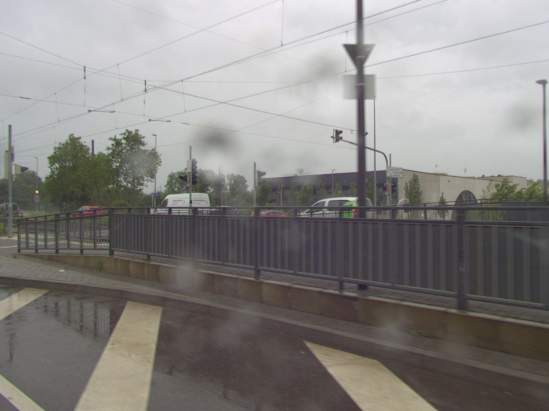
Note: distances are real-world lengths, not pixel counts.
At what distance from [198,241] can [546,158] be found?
39.6ft

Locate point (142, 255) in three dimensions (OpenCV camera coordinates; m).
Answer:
(-2.45, 0.91, 8.36)

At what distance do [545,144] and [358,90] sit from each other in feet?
37.6

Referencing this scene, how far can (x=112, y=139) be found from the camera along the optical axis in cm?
5918

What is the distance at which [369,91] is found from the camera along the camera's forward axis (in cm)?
524

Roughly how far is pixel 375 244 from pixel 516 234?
30.3 feet

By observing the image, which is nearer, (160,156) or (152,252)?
(152,252)

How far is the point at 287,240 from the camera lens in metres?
5.69

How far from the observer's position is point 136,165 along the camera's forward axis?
5866 cm

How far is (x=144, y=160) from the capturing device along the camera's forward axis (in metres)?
59.4

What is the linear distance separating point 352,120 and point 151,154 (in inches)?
2313

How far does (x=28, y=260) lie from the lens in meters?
11.3

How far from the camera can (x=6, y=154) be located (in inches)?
735

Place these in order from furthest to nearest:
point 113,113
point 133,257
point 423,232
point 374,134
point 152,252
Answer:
point 374,134 > point 113,113 > point 423,232 > point 133,257 > point 152,252

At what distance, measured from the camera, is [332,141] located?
1080 inches

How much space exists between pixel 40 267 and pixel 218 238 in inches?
216

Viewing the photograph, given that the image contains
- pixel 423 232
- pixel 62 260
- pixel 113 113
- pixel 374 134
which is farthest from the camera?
pixel 374 134

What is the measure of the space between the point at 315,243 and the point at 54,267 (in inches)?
282

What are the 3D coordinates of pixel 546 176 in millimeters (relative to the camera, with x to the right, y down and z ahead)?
(8624, -895, 13680)

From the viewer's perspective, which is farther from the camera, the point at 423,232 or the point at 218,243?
the point at 423,232

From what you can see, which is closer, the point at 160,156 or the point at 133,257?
the point at 133,257

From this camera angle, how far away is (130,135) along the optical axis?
60.1 meters

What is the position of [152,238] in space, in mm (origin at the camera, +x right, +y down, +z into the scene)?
(-2147, 570, 7938)
